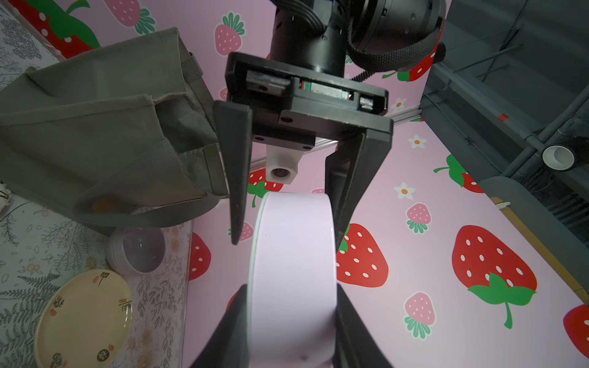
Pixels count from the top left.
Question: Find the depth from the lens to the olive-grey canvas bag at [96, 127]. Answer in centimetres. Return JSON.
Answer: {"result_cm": 26.8}

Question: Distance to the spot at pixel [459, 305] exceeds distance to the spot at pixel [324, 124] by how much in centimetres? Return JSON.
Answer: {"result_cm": 38.1}

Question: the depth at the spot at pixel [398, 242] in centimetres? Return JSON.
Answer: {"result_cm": 60.3}

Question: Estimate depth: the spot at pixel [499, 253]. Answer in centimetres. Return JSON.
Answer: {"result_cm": 54.6}

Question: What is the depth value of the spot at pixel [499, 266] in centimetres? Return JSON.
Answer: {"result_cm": 53.1}

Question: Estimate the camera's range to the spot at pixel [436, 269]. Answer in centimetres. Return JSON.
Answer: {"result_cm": 55.1}

